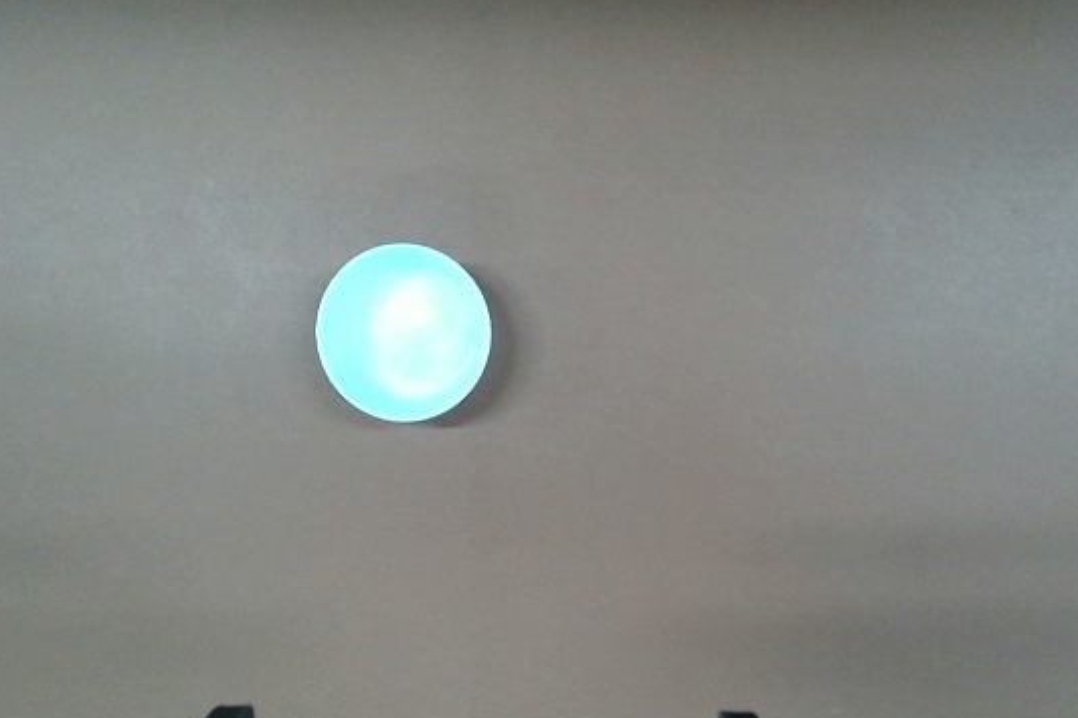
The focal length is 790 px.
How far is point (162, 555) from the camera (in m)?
0.601
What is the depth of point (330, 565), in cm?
59.5
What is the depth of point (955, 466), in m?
0.564
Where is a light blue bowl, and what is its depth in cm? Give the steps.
Position in the image: (403, 324)
Edge pixels: (403, 245), (403, 421)
Size in the image = 421 - 245 = 176 px
Real size ~ 12.1 cm
Depth = focal length * real size / size in the image = 790 * 12.1 / 176 = 54.3 cm
